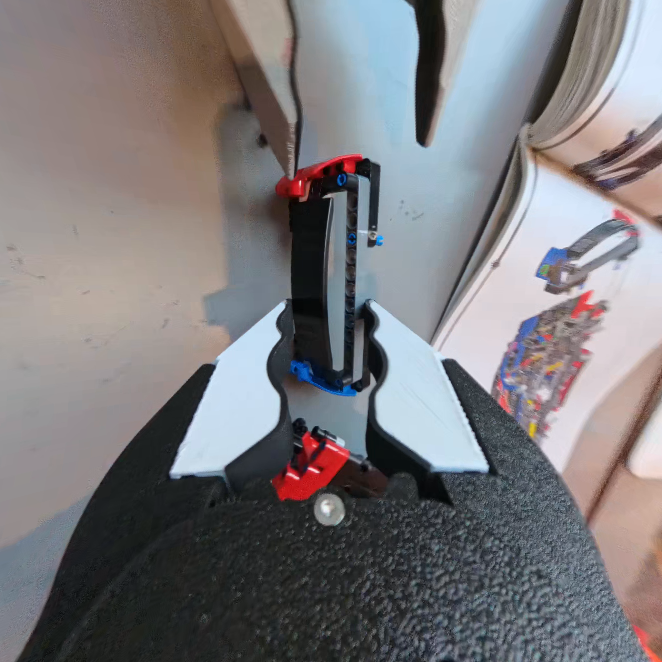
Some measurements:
Need depth of the point at 90,234 from the camera. approx. 13.5 cm
Need depth of the point at 105,291 from the camera. approx. 14.3 cm
Need depth of the point at 246,278 from the camera. approx. 15.8 cm
Need depth of the point at 125,421 from the camera. approx. 16.2 cm
Need depth of the point at 315,7 from the camera. approx. 13.2 cm
Need depth of the point at 82,263 from the camera. approx. 13.7 cm
What's the camera depth reading for the point at 502,47? approx. 15.6 cm
